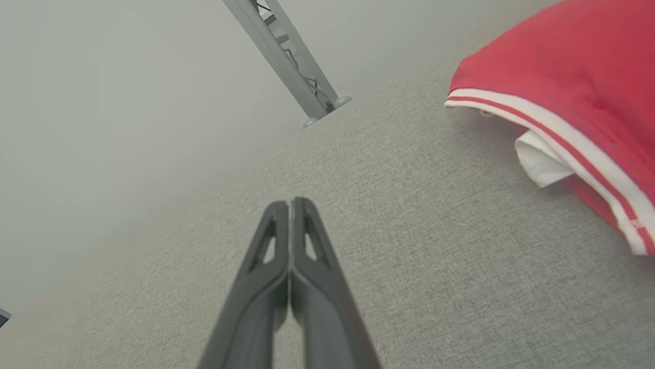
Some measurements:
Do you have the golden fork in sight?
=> No
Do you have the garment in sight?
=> Yes
